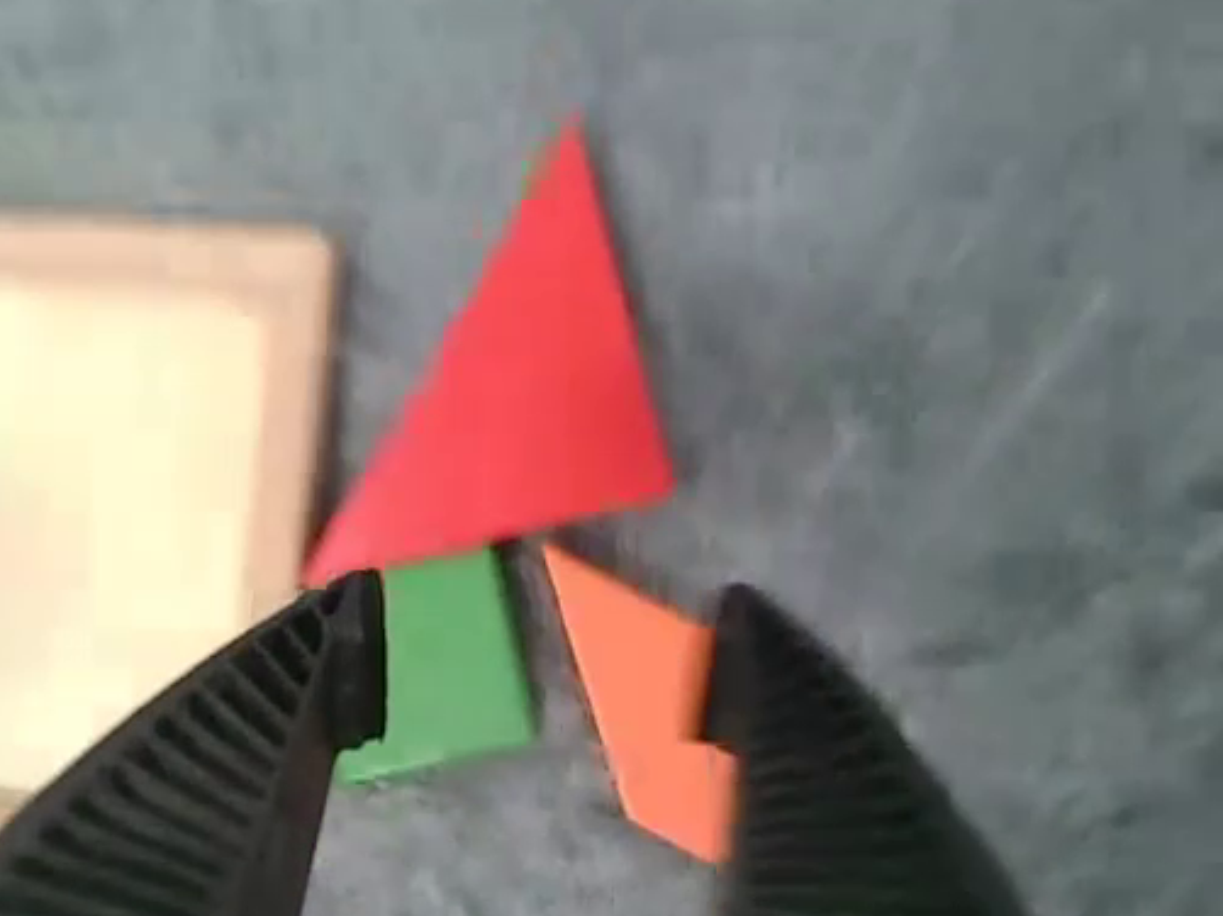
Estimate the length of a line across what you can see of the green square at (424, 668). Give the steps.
Actual size ≈ 3.4 cm
Endpoints: (404, 567), (443, 763)
Size in pixels = √((443 - 404)² + (763 - 567)²) = 200 px
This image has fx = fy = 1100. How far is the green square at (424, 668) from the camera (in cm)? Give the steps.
Distance from the camera = focal length × actual size / size in pixels = 1100 × 3.4 / 200 = 18.7 cm
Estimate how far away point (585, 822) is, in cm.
19.2
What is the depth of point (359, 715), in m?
0.11
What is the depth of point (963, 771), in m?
0.18
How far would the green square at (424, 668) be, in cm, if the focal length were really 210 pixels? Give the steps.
Distance from the camera = focal length × actual size / size in pixels = 210 × 3.4 / 200 = 3.6 cm
